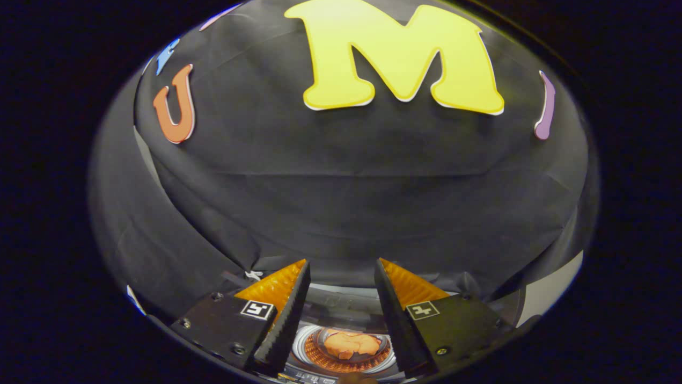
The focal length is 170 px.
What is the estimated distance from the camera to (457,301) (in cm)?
5.7

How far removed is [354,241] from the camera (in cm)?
58.6

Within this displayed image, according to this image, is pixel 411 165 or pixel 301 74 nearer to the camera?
pixel 301 74

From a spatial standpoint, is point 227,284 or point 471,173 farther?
point 227,284

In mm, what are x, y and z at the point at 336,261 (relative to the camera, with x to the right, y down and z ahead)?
(-22, 378, 757)

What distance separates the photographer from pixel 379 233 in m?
0.52

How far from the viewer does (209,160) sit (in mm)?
418

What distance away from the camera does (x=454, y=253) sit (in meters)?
0.56

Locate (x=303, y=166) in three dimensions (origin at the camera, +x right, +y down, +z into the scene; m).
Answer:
(-0.082, -0.066, 0.376)

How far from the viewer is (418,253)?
1.947ft

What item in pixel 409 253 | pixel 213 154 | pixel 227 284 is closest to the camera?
pixel 213 154

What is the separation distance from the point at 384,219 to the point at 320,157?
263 millimetres

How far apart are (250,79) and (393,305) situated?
0.43 metres

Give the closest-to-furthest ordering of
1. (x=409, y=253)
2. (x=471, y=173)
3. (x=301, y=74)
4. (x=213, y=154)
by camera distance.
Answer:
(x=301, y=74) < (x=471, y=173) < (x=213, y=154) < (x=409, y=253)

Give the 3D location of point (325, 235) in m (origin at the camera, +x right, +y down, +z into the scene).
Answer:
(-0.054, 0.176, 0.592)

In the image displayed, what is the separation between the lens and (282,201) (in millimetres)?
488

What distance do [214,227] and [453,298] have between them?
96.3 centimetres

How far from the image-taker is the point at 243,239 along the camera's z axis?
32.19 inches

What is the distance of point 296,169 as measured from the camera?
0.39 metres

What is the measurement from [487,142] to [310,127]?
35.8 cm

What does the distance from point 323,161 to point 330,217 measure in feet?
0.70

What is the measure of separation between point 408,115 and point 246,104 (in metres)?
0.33
